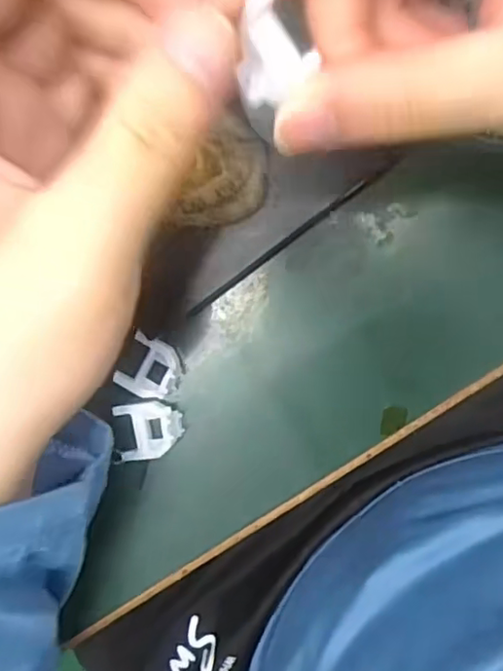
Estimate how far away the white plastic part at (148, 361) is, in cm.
23.4
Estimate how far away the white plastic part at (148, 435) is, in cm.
23.7
